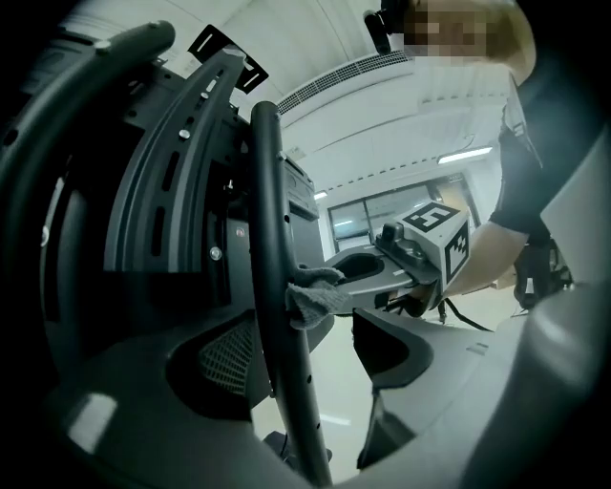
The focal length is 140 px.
The picture puts the surface at (334, 279) at a depth of 12 centimetres.
Between the surface at (317, 121) and the surface at (274, 259), the one more in the foreground is the surface at (274, 259).
In this image, the depth of the surface at (427, 260) is roughly 12 centimetres.
The actual distance between the surface at (317, 121) and the surface at (274, 259) is close to 167 centimetres.
The surface at (389, 202) and the surface at (391, 201) sit about 9 centimetres from each other.
